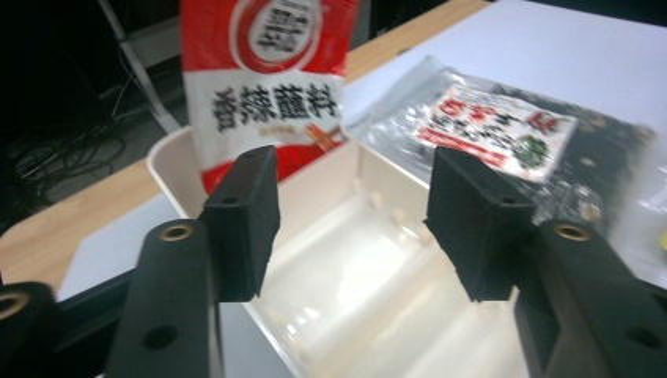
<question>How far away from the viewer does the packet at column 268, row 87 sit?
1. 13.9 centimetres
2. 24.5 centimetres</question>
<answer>2.</answer>
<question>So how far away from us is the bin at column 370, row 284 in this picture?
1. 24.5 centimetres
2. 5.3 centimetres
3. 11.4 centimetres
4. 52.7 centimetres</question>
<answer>1.</answer>
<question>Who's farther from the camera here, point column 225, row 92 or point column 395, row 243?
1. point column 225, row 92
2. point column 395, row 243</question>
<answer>2.</answer>
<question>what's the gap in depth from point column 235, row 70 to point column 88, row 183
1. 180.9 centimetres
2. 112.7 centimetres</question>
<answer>2.</answer>
